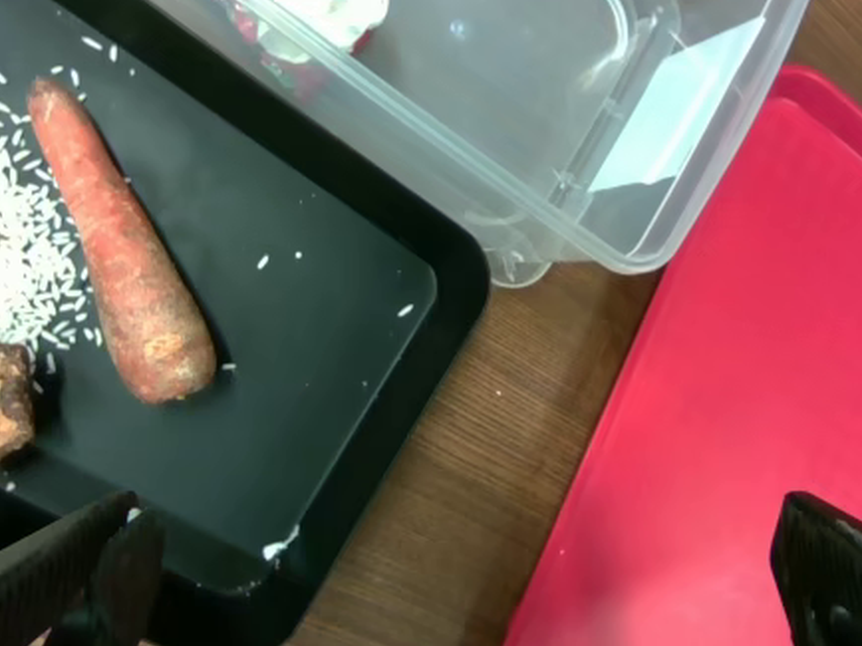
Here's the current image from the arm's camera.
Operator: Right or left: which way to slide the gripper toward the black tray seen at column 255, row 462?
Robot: left
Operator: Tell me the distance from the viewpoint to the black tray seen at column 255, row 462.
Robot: 0.271 meters
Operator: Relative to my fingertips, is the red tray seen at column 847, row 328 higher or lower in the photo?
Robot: higher
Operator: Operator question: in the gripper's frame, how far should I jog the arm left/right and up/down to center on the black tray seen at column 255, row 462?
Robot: 0.088 meters left, 0.109 meters down
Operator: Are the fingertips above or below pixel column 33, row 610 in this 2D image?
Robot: above
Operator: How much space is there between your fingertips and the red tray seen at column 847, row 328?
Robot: 0.377 meters
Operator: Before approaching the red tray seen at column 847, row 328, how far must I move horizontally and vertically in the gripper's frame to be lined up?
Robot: 0.233 meters right, 0.117 meters down
